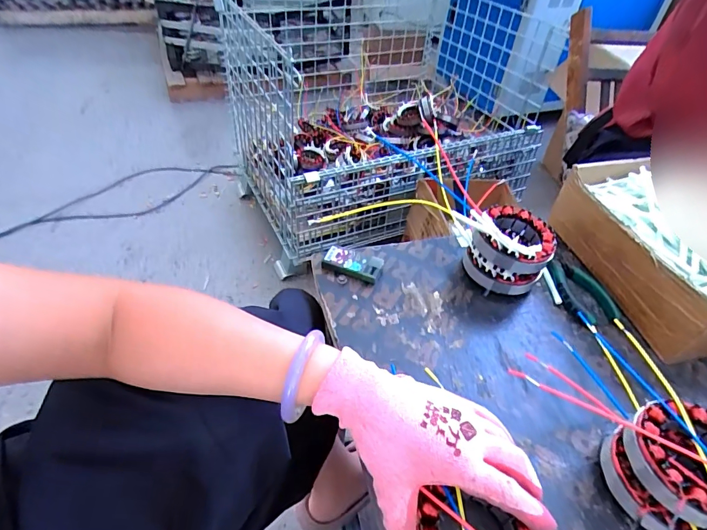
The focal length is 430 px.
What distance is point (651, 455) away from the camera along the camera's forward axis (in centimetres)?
30.7

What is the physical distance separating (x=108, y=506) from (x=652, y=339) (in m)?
0.517

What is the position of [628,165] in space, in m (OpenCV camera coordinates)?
(0.347, -0.125, 0.540)

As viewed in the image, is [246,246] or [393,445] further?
[246,246]

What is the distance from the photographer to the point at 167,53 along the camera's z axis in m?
2.185

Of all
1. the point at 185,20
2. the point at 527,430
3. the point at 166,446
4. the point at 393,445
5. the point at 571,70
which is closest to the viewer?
the point at 393,445

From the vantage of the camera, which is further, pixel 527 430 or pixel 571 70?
pixel 571 70

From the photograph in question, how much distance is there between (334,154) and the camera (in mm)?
1262

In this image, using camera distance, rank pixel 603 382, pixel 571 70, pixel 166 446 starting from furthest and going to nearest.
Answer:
pixel 571 70 → pixel 603 382 → pixel 166 446

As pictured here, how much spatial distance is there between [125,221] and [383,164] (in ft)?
3.071

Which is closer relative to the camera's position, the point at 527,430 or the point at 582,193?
the point at 527,430

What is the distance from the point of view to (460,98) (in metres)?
1.450

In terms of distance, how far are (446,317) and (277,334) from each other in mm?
207

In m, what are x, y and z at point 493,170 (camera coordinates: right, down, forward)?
(0.416, -0.281, 1.271)

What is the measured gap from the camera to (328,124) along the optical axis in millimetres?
1434

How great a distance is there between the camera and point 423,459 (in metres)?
0.277

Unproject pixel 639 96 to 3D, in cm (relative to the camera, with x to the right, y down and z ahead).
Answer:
(57.8, -34.1, 86.3)

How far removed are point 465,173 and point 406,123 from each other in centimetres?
24.5

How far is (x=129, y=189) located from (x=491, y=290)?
148.6 cm

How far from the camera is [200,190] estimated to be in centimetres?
153.9

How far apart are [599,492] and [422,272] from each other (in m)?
0.266

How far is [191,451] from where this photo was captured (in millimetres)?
327

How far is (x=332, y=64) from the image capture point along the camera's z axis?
5.824ft
